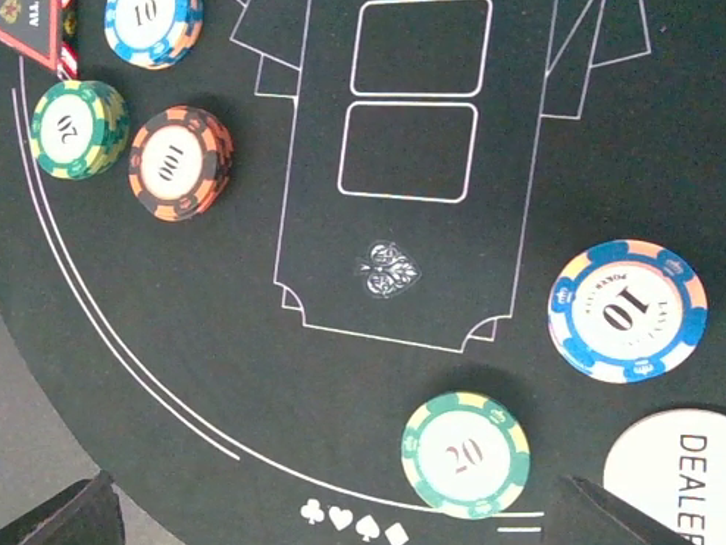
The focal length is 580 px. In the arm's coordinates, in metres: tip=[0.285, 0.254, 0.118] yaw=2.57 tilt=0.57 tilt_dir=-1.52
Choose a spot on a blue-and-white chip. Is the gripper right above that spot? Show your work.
Blue-and-white chip: pixel (626, 309)
Where the gripper would land: (434, 412)
Error right in the image ≈ 0.055 m
Error up in the image ≈ 0.033 m
Image right, in the arm's axes = (cos(yaw), sin(yaw)) = (cos(2.57), sin(2.57)) = (-0.841, 0.541)
Image up, in the arm's axes = (-sin(yaw), cos(yaw)) = (-0.541, -0.841)
Move = error right · image right + error up · image up = 0.055 · (-0.841, 0.541) + 0.033 · (-0.541, -0.841) = (-0.064, 0.002) m
Target = tip + move = (0.285, 0.254) + (-0.064, 0.002) = (0.221, 0.256) m
Length of the move = √((-0.064)² + 0.002²) = 0.064 m
Lined up (within 0.02 m)? 0.064 ≥ 0.02, so no
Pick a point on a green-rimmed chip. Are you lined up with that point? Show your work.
Green-rimmed chip: pixel (463, 445)
Where the gripper would land: (434, 412)
Error right in the image ≈ 0.009 m
Error up in the image ≈ -0.010 m
Image right, in the arm's axes = (cos(yaw), sin(yaw)) = (cos(2.57), sin(2.57)) = (-0.841, 0.541)
Image up, in the arm's axes = (-sin(yaw), cos(yaw)) = (-0.541, -0.841)
Move = error right · image right + error up · image up = 0.009 · (-0.841, 0.541) + (-0.010) · (-0.541, -0.841) = (-0.002, 0.013) m
Target = tip + move = (0.285, 0.254) + (-0.002, 0.013) = (0.283, 0.267) m
Length of the move = √((-0.002)² + 0.013²) = 0.013 m
Lined up (within 0.02 m)? 0.013 < 0.02, so yes
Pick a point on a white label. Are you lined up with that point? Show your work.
White label: pixel (172, 157)
Where the gripper would land: (434, 412)
Error right in the image ≈ -0.096 m
Error up in the image ≈ 0.090 m
Image right, in the arm's axes = (cos(yaw), sin(yaw)) = (cos(2.57), sin(2.57)) = (-0.841, 0.541)
Image up, in the arm's axes = (-sin(yaw), cos(yaw)) = (-0.541, -0.841)
Move = error right · image right + error up · image up = -0.096 · (-0.841, 0.541) + 0.090 · (-0.541, -0.841) = (0.032, -0.128) m
Target = tip + move = (0.285, 0.254) + (0.032, -0.128) = (0.317, 0.126) m
Length of the move = √(0.032² + (-0.128)²) = 0.132 m
Lined up (within 0.02 m)? 0.132 ≥ 0.02, so no
